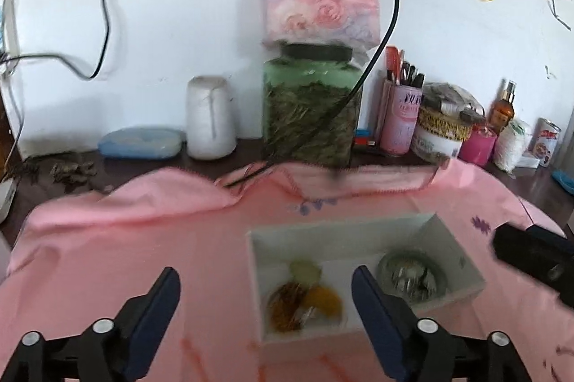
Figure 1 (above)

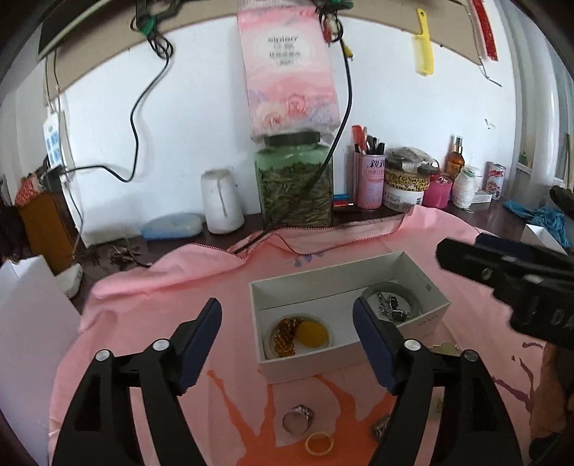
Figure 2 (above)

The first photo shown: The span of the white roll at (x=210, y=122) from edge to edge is 2.8 inches.
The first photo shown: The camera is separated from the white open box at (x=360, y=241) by 9.4 inches.
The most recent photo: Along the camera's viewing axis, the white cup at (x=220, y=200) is 14.8 inches out.
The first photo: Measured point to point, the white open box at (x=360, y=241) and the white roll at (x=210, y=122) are 9.9 inches apart.
